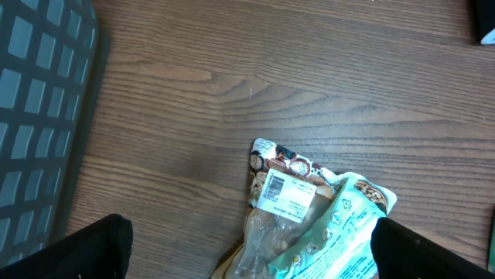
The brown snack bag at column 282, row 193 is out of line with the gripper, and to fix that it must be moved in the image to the left.
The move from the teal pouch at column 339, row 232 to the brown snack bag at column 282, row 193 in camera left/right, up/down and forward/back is 1.9 in to the left, 1.2 in up and 0.7 in forward.
